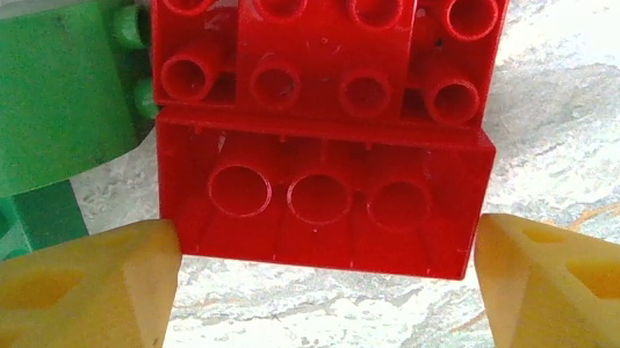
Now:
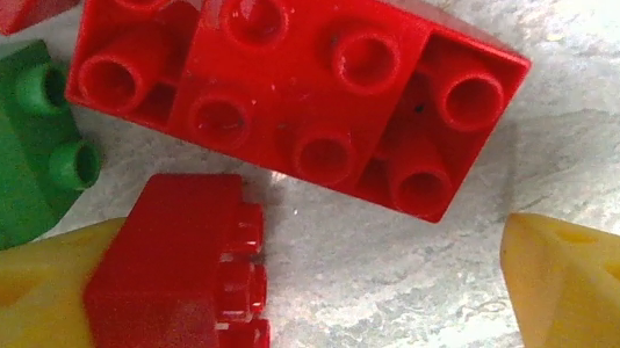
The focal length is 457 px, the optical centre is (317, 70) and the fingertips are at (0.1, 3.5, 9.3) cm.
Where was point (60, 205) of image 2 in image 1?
[142, 130]
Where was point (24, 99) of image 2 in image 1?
[120, 33]
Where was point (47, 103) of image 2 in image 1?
[137, 38]
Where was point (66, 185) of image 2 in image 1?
[146, 113]
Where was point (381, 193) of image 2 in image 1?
[421, 115]
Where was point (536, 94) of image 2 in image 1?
[555, 48]
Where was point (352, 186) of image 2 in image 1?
[396, 116]
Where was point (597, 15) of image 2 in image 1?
out of view
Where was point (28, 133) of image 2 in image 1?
[122, 63]
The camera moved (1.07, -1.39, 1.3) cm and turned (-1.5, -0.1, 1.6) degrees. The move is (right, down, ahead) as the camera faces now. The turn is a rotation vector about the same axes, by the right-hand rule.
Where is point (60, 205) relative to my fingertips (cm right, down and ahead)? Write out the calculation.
In image 1: (142, 130)
Lens distortion: small
Corrected for the turn = (142, 130) rotated by (1.5, 0.1, -1.6) degrees = (145, 123)
Disparity in x = 145 - 60 = 85 px
Pixels from centre = 145 - 317 = -172 px
Depth = (focal length * move right - pixels from centre * move ahead) / disparity = (457 * 1.07 - (-172) * 1.3) / 85 = (488.99 - (-223.6)) / 85 = 712.59 / 85 = 8.4 cm
Right of the camera = (x - centre x) * depth / focal length = (60 - 317) * 8.4 / 457 = -4.7 cm
Down from the camera = (y - centre y) * depth / focal length = (205 - 70) * 8.4 / 457 = 2.5 cm
From the fingertips = (right, down, depth) - fingertips = (-4.7, 2.5, 8.4) - (0.1, 3.5, 9.3) = (-4.8, -1.0, -0.9) cm
Would the fingertips close on that exact spot? maybe
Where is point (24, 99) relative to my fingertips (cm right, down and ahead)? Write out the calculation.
In image 1: (120, 33)
Lens distortion: small
Corrected for the turn = (120, 33) rotated by (1.5, 0.1, -1.6) degrees = (119, 26)
Disparity in x = 119 - 24 = 95 px
Pixels from centre = 119 - 317 = -198 px
Depth = (focal length * move right - pixels from centre * move ahead) / disparity = (457 * 1.07 - (-198) * 1.3) / 95 = (488.99 - (-257.4)) / 95 = 746.39 / 95 = 7.9 cm
Right of the camera = (x - centre x) * depth / focal length = (24 - 317) * 7.9 / 457 = -5.1 cm
Down from the camera = (y - centre y) * depth / focal length = (99 - 70) * 7.9 / 457 = 0.5 cm
From the fingertips = (right, down, depth) - fingertips = (-5.1, 0.5, 7.9) - (0.1, 3.5, 9.3) = (-5.2, -3.0, -1.4) cm
Would the fingertips close on that exact spot? no
